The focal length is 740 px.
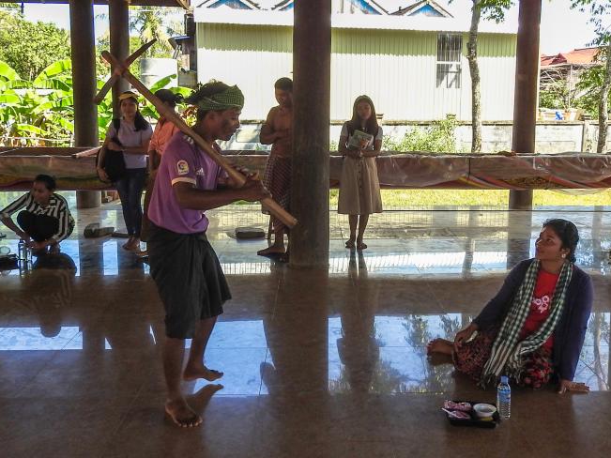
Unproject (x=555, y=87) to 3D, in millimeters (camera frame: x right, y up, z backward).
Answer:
(9472, 5360, -28161)

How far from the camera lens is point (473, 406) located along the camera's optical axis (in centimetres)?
363

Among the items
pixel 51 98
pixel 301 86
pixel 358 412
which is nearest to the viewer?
pixel 358 412

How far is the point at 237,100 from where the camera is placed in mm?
3584

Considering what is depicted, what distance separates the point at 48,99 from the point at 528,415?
15.2 m

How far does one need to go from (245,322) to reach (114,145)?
2930 mm

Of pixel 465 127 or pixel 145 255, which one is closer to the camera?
pixel 145 255

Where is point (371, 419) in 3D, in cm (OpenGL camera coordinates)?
(32, -93, -364)

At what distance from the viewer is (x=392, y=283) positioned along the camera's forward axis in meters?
6.37

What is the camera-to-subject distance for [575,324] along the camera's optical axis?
3.91 m

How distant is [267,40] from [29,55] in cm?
1010

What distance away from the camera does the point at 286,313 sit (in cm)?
545

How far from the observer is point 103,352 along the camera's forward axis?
4601 mm

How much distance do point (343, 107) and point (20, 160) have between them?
43.7 ft

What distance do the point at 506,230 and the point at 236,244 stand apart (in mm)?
3349

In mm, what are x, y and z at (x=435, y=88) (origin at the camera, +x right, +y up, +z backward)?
(3769, 4054, -21417)

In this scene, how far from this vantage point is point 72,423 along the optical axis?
3.57 metres

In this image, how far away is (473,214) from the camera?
10.4 m

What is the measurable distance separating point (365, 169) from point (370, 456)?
185 inches

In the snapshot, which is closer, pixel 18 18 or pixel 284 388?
pixel 284 388

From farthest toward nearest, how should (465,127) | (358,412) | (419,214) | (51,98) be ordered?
(465,127)
(51,98)
(419,214)
(358,412)

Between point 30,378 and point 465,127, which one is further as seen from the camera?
point 465,127

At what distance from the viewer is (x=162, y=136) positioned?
6780 mm
